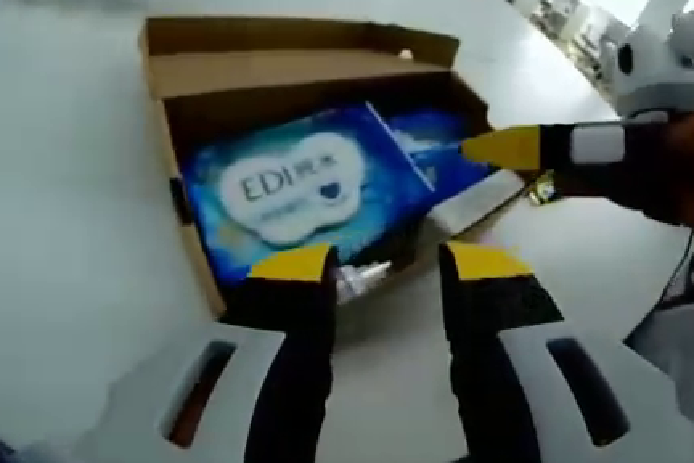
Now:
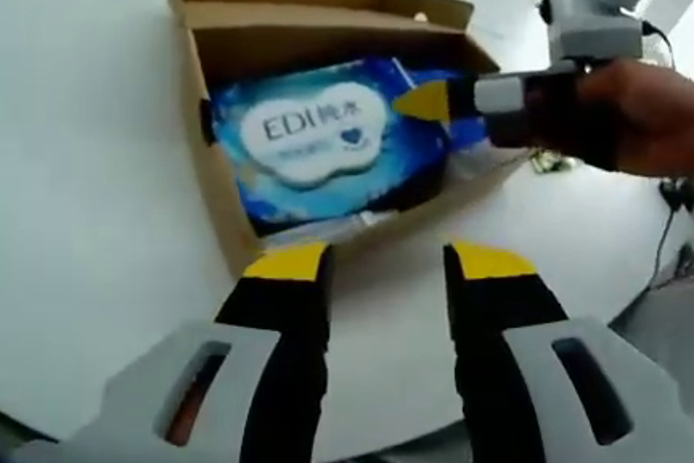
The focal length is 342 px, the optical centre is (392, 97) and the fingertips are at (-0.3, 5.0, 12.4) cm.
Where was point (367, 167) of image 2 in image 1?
[347, 220]
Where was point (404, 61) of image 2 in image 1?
[380, 106]
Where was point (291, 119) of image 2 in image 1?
[269, 178]
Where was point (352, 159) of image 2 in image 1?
[332, 215]
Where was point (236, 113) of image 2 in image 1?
[214, 172]
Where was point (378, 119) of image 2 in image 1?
[356, 170]
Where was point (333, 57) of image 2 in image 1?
[312, 105]
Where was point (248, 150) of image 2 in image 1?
[227, 211]
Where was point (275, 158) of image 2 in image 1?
[255, 219]
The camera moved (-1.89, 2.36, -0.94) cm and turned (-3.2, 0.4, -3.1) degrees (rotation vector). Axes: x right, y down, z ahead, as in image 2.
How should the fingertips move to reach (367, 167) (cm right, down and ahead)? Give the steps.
Same point in image 1: (347, 220)
Lens distortion: too large to triangulate
Depth: about 24.0 cm
Right of the camera = (x - centre x) * depth / focal length = (367 - 392) * 24.0 / 342 = -1.8 cm
Down from the camera = (y - centre y) * depth / focal length = (167 - 97) * 24.0 / 342 = 4.9 cm
From the fingertips = (right, down, depth) - fingertips = (-1.8, 4.9, 24.0) - (-0.3, 5.0, 12.4) = (-1.5, -0.1, 11.6) cm
If I closed now, would that point be between the fingertips? no
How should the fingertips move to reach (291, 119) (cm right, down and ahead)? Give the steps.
Same point in image 1: (269, 178)
Lens distortion: too large to triangulate
Depth: about 23.6 cm
Right of the camera: about -7.2 cm
Down from the camera: about 1.6 cm
From the fingertips = (right, down, depth) - fingertips = (-7.2, 1.6, 23.6) - (-0.3, 5.0, 12.4) = (-6.9, -3.4, 11.2) cm
If I closed now, would that point be between the fingertips? no
